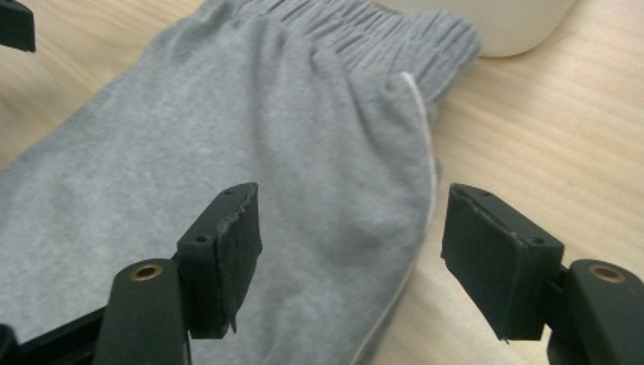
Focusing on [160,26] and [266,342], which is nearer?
[266,342]

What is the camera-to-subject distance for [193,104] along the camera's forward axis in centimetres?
18.1

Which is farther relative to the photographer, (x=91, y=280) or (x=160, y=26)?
(x=160, y=26)

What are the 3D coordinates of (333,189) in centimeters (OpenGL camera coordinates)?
(0.5, -0.3, -14.6)

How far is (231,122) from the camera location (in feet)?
0.558

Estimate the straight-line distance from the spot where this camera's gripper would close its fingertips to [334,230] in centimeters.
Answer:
3.2

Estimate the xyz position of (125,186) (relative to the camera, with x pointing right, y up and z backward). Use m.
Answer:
(-0.101, -0.002, -0.170)

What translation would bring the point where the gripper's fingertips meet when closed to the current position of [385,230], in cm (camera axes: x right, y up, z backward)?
(1.7, -1.3, -2.3)

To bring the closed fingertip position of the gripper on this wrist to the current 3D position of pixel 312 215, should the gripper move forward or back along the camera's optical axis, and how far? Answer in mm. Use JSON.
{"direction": "forward", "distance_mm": 34}

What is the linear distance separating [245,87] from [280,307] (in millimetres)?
111

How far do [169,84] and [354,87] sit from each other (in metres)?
0.112

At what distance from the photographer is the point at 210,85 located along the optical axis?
18.3 centimetres

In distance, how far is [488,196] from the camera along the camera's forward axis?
8.4cm

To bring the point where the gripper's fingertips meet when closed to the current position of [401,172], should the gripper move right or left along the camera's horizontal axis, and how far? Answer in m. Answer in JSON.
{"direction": "right", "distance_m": 0.025}

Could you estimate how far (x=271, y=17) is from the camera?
192mm

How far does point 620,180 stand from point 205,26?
23.2 centimetres

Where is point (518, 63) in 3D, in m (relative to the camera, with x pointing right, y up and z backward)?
(0.113, 0.068, -0.188)

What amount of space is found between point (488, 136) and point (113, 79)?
226 millimetres

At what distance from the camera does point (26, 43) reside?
177mm

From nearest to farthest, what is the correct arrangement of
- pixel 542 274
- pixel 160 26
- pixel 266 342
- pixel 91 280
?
pixel 542 274 → pixel 266 342 → pixel 91 280 → pixel 160 26

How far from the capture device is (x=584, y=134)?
0.531ft

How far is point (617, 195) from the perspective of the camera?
14.6 centimetres

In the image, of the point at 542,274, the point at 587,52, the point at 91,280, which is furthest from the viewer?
the point at 587,52

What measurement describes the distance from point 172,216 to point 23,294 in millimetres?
79

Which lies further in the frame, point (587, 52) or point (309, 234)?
point (587, 52)

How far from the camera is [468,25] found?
0.496 feet

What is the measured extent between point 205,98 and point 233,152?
0.041 m
